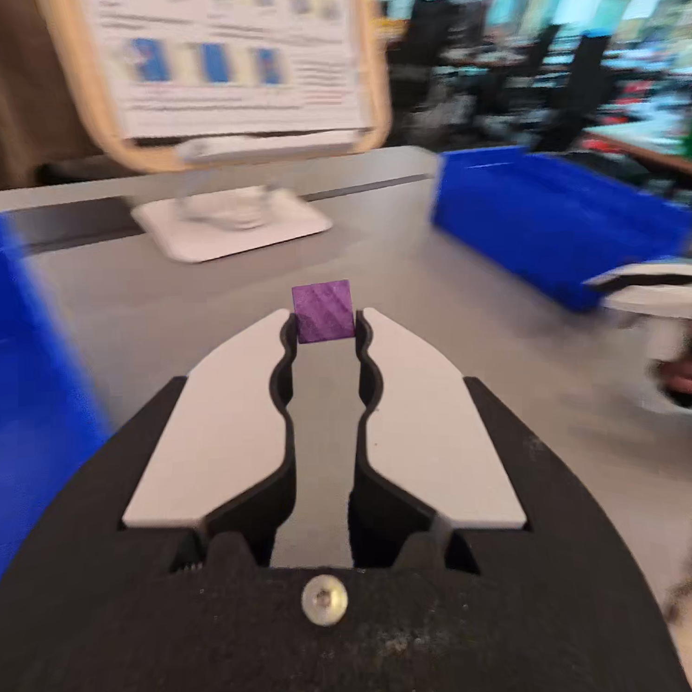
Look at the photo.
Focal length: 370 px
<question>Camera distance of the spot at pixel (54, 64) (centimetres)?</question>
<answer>121.8</answer>
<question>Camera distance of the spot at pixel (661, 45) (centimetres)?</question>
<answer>507.3</answer>
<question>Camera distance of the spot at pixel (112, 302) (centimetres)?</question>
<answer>35.9</answer>
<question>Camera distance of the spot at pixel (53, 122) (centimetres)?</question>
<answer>131.2</answer>
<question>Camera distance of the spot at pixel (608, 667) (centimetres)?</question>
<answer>4.6</answer>
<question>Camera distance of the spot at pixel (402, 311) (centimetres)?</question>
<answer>42.5</answer>
